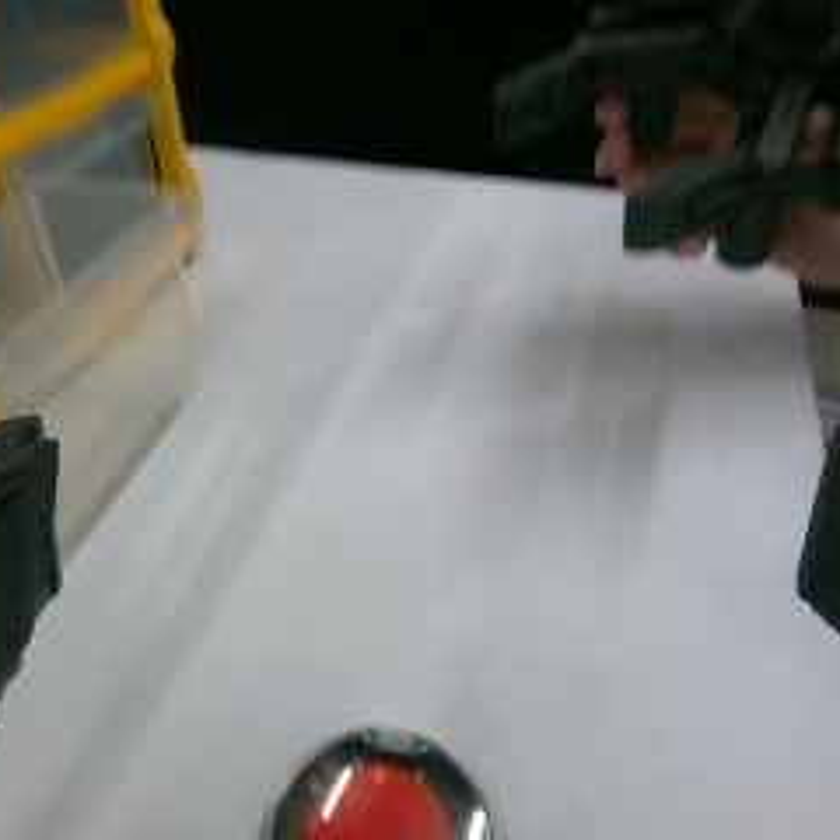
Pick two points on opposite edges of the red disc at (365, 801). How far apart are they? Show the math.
Actual size ≈ 3.3 cm
Endpoints: (320, 801), (439, 801)
Apparent size = 439 − 320 = 119 px
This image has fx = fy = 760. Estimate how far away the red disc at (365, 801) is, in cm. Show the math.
Distance = focal length × actual size / apparent size = 760 × 3.3 / 119 = 21.1 cm
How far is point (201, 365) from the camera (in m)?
0.385
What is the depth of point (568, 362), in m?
0.375
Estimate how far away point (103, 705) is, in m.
0.245
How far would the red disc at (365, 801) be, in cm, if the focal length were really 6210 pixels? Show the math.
Distance = focal length × actual size / apparent size = 6210 × 3.3 / 119 = 172.2 cm
